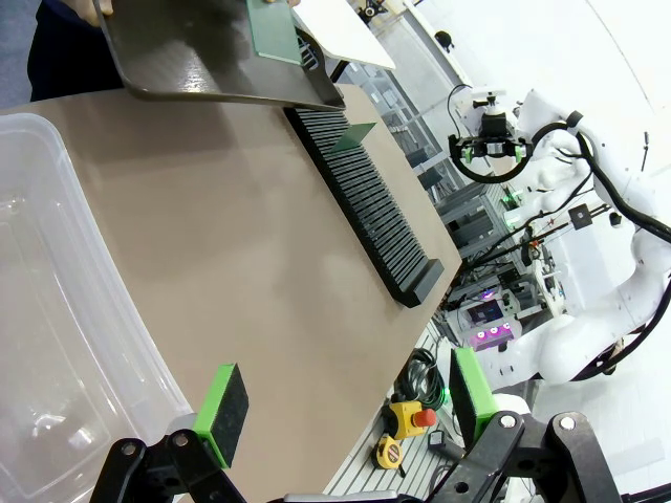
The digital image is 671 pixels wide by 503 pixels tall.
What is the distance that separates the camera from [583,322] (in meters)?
0.721

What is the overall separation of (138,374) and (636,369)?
3840 mm

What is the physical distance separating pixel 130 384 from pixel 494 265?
2675mm

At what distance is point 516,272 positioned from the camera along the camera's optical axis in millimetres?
2543

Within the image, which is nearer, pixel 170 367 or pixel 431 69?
pixel 170 367

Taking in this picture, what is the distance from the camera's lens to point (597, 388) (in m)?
2.822

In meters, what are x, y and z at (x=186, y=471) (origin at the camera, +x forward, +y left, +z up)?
(0.083, 0.039, -0.056)

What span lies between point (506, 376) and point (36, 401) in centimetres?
93.1

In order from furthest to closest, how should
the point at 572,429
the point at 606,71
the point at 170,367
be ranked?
the point at 606,71 > the point at 170,367 > the point at 572,429

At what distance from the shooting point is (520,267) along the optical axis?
94.70 inches

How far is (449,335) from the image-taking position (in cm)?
294.4

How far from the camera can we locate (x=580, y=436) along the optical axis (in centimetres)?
7.6

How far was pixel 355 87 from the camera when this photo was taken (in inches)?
39.62

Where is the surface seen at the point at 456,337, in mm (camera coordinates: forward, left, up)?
(2935, -983, -656)

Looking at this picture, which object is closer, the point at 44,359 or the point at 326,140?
the point at 44,359

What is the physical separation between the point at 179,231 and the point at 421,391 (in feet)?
2.294

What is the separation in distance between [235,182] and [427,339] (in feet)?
2.289

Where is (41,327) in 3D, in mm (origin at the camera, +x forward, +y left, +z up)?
(269, 268, -64)

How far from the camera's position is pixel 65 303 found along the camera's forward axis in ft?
0.972

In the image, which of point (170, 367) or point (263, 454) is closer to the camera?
point (170, 367)

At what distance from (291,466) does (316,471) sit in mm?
41

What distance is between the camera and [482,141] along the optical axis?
685mm

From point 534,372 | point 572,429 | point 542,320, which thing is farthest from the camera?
point 542,320
